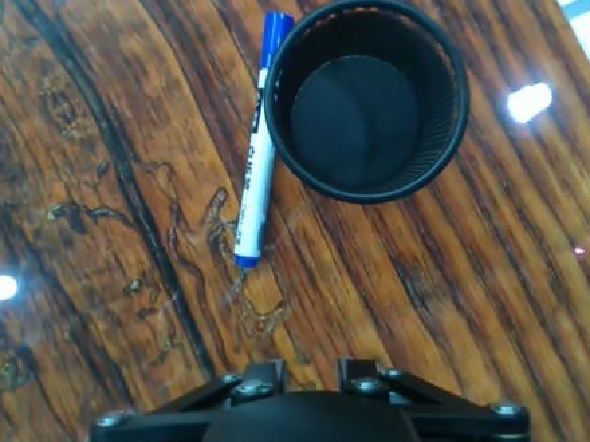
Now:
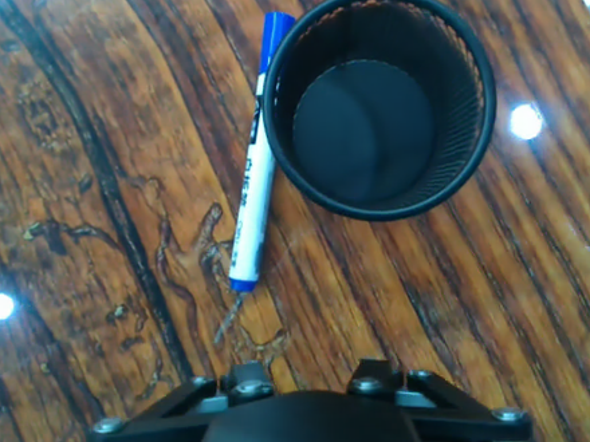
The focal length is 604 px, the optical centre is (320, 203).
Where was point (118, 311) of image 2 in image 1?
[134, 285]
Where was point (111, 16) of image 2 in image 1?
[125, 15]
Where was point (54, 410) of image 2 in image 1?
[77, 375]
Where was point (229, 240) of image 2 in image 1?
[234, 220]
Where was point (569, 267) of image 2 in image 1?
[542, 244]
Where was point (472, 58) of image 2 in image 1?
[449, 60]
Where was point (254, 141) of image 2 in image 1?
[256, 130]
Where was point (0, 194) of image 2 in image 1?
[25, 179]
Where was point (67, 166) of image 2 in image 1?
[86, 153]
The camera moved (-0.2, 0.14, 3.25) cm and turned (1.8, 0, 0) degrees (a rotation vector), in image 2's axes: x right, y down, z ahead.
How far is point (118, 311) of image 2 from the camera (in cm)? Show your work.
Same point in image 1: (134, 285)
Lens distortion: small
Corrected for the turn = (134, 285) rotated by (-1.8, 0, 0) degrees = (133, 304)
Shift in x = 133 - 118 = 15 px
Pixels from centre = 133 - 320 = -187 px
Depth = (focal length × move right - pixels from centre × move ahead) / shift = (604 × (-0.2) - (-187) × 3.25) / 15 = (-120.8 - (-607.75)) / 15 = 486.95 / 15 = 32.5 cm
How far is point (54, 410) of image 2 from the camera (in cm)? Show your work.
Same point in image 1: (77, 375)
Lens distortion: small
Corrected for the turn = (77, 375) rotated by (-1.8, 0, 0) degrees = (75, 396)
Shift in x = 75 - 54 = 21 px
Pixels from centre = 75 - 320 = -245 px
Depth = (focal length × move right - pixels from centre × move ahead) / shift = (604 × (-0.2) - (-245) × 3.25) / 21 = (-120.8 - (-796.25)) / 21 = 675.45 / 21 = 32.2 cm
